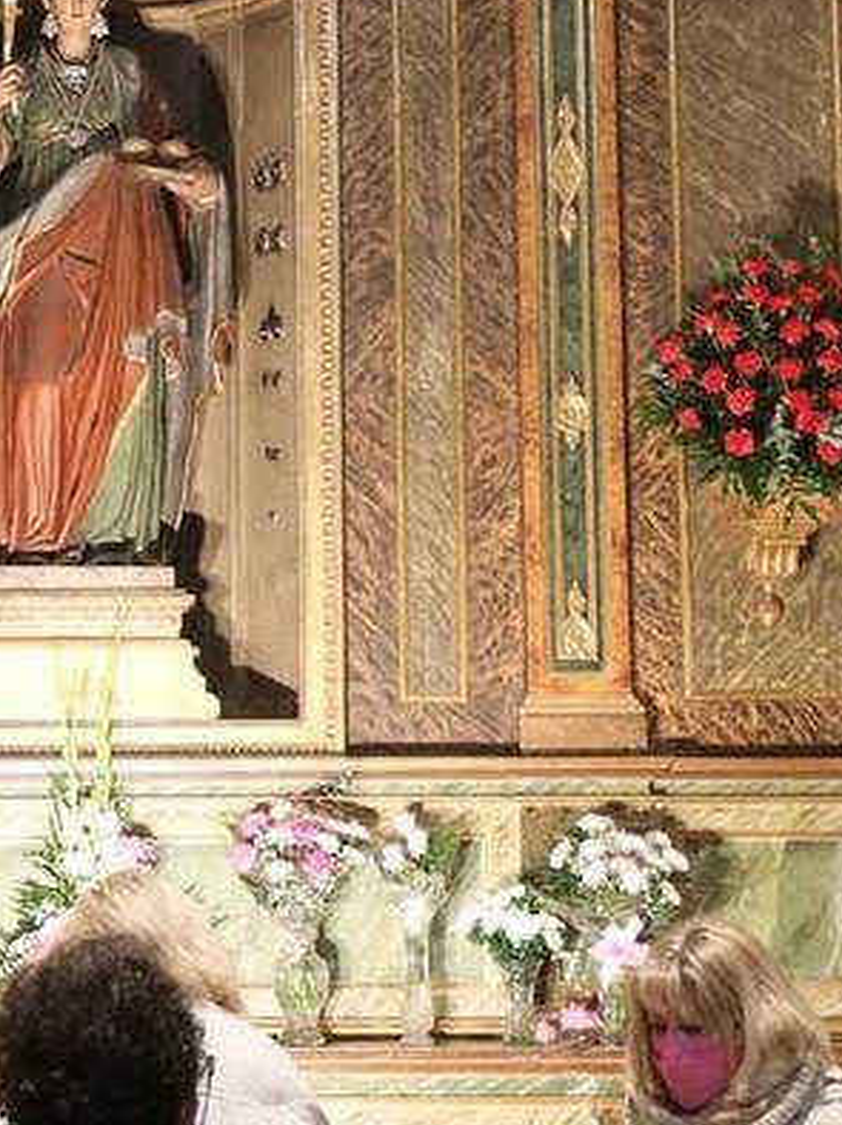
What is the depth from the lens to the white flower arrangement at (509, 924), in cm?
836.7
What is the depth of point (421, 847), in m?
8.62
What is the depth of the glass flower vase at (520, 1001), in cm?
848.4
